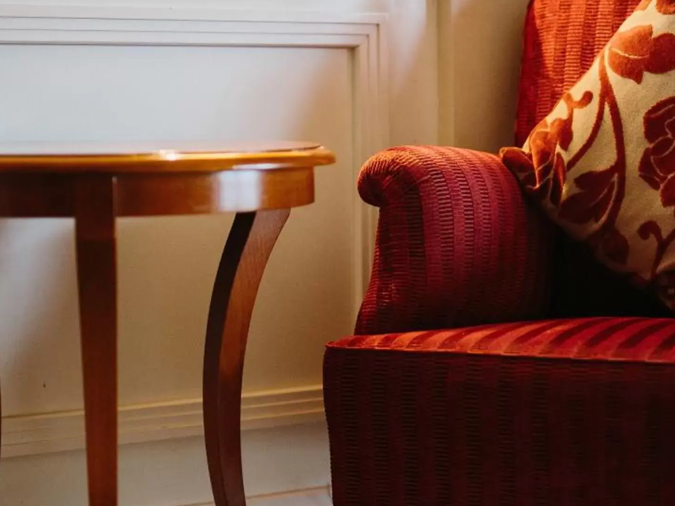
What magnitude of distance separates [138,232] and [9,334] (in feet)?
0.74

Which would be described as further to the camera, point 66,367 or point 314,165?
point 66,367

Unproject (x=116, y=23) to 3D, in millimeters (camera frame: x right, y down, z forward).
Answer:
(-301, -313, 1995)

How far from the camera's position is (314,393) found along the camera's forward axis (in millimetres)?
2163

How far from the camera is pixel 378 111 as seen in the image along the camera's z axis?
2168 mm

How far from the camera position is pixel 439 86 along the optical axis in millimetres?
2234

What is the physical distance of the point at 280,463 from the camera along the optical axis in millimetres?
2150

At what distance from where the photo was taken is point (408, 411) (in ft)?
5.35

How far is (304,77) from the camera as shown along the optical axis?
213 cm

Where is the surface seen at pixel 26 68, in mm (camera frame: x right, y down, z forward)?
(-413, -245, 1956)

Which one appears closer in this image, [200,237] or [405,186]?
[405,186]

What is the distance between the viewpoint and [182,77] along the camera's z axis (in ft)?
6.73

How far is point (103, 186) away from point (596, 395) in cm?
57

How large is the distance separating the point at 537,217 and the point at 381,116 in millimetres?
354

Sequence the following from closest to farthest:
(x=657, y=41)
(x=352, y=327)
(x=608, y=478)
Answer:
(x=608, y=478)
(x=657, y=41)
(x=352, y=327)

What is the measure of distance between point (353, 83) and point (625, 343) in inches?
29.4

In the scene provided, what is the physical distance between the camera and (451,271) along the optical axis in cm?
177

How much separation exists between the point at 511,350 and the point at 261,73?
2.26ft

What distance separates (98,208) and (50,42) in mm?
546

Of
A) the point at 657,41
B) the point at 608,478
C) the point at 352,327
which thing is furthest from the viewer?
the point at 352,327

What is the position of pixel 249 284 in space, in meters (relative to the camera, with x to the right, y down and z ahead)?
(-0.11, 0.04, 1.75)

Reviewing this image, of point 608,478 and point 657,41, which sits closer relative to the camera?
point 608,478

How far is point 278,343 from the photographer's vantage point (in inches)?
84.6
